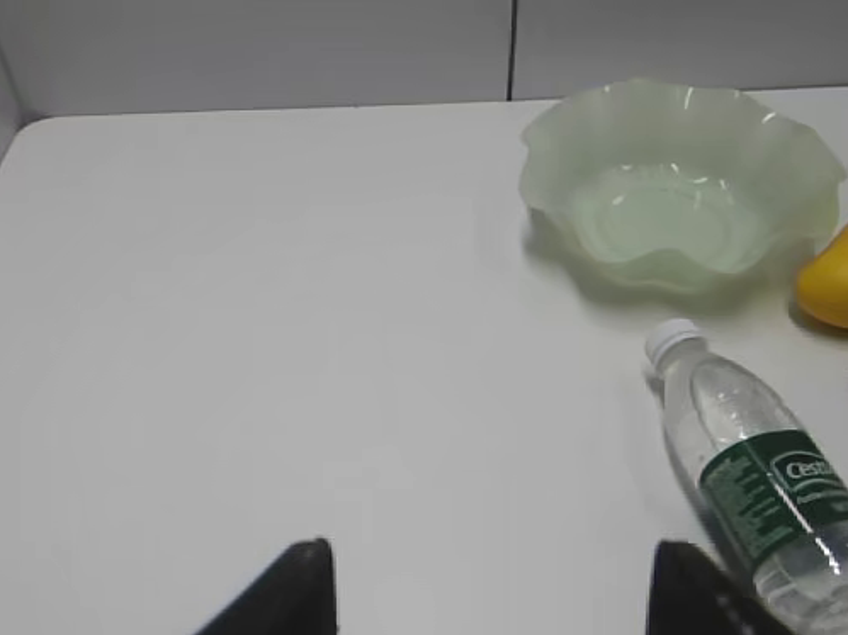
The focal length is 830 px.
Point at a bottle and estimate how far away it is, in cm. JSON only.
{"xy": [823, 567], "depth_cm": 35.2}
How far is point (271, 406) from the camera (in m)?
0.466
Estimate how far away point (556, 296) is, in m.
0.535
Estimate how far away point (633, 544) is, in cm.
40.9
